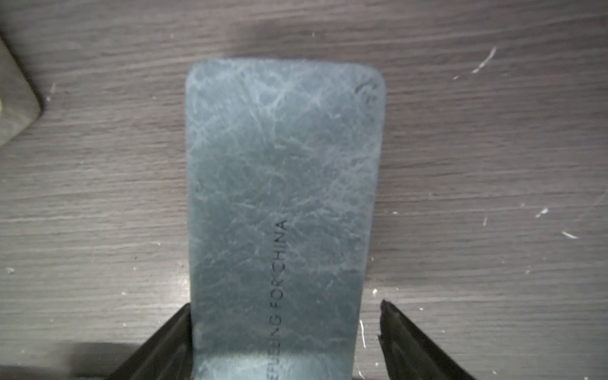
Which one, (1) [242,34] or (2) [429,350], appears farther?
(1) [242,34]

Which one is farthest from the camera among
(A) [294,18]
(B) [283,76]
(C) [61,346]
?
(C) [61,346]

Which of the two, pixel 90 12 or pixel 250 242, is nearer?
pixel 250 242

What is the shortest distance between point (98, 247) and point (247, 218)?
4.24 inches

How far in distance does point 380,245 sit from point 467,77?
7.8 cm

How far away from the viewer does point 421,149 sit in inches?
3.81

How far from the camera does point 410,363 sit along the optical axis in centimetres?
7.3

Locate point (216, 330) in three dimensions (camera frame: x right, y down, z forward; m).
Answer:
(-0.028, 0.047, 0.076)

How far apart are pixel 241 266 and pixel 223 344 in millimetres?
30

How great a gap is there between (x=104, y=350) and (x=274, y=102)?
17.5 cm

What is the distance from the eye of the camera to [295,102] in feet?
0.209

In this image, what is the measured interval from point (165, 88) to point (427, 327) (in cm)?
17.3

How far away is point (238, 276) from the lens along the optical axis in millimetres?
72

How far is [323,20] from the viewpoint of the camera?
91 mm

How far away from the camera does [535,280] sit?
0.340ft

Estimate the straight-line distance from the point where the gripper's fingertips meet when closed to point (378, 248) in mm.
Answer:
49

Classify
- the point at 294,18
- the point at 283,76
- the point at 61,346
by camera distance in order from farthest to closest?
1. the point at 61,346
2. the point at 294,18
3. the point at 283,76

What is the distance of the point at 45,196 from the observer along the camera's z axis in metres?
0.114

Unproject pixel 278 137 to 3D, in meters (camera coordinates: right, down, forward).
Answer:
(-0.005, -0.015, 0.065)

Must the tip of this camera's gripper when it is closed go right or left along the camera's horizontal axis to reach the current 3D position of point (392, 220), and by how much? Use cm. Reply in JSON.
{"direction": "right", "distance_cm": 4.6}

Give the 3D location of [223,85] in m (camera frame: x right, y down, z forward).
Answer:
(-0.021, -0.029, 0.063)

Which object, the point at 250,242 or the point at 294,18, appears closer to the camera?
the point at 250,242

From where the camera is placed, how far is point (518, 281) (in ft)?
0.342

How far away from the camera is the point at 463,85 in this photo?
0.299 ft

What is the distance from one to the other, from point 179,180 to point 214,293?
0.059m

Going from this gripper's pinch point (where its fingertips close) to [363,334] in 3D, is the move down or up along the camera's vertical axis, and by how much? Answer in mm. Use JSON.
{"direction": "down", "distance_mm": 22}

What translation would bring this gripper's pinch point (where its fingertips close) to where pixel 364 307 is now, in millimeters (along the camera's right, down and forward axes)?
(36, 7, 17)
